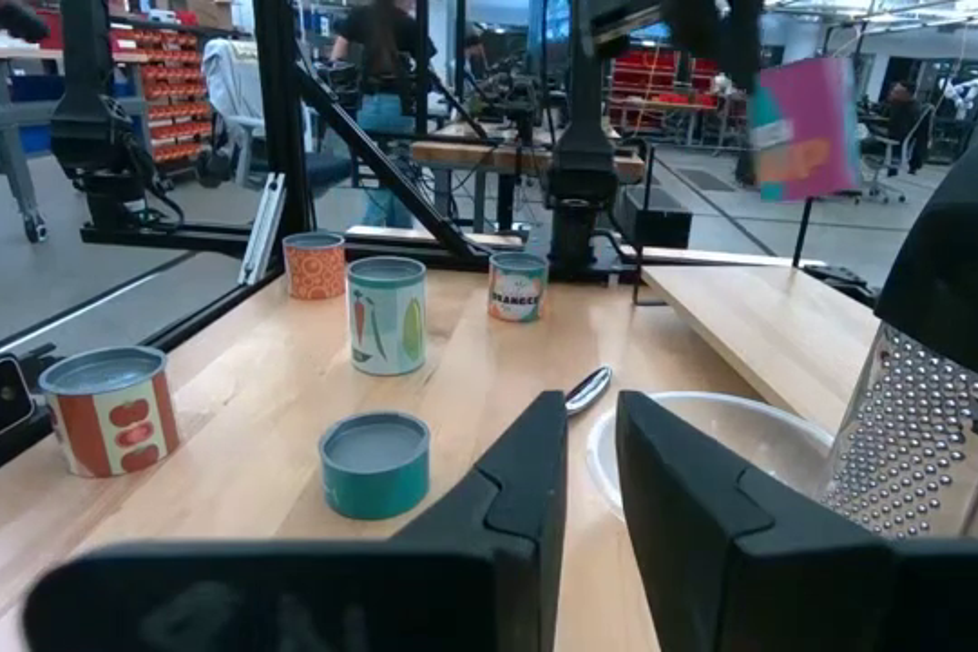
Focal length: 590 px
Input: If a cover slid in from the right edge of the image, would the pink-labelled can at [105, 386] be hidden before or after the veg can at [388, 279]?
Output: after
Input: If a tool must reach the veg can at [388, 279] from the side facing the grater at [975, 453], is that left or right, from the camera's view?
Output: right
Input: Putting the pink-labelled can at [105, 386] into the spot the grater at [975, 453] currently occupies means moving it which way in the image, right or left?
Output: right
